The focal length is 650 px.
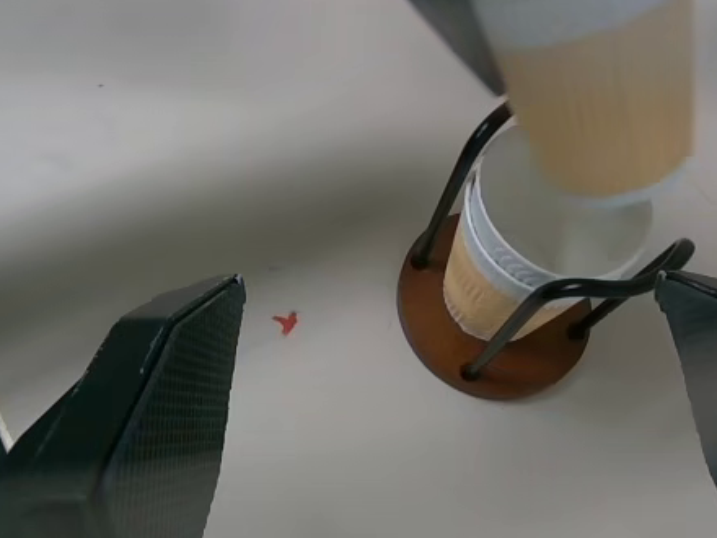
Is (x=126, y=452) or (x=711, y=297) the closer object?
(x=126, y=452)

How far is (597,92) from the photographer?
18.7 centimetres

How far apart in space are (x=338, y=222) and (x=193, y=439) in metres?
0.271

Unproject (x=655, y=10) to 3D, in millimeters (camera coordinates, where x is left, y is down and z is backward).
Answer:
(-82, -72, -170)

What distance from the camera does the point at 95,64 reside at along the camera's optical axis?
36.9cm

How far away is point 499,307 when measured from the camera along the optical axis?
0.269m

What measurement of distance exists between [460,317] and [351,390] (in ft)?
0.209

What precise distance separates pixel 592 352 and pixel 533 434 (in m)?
0.056

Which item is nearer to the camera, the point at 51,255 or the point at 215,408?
the point at 215,408

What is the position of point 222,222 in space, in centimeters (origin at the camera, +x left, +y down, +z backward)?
(7.1, -2.5, -34.1)

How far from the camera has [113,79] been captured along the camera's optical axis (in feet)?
1.204

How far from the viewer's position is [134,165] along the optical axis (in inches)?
13.72

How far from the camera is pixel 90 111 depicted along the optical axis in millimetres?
358

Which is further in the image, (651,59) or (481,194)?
(481,194)

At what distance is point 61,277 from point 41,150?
7.5cm

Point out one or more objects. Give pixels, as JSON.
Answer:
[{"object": "wire cup holder", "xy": [505, 333]}]

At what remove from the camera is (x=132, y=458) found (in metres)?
0.065

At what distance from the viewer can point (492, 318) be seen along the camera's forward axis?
0.933 feet
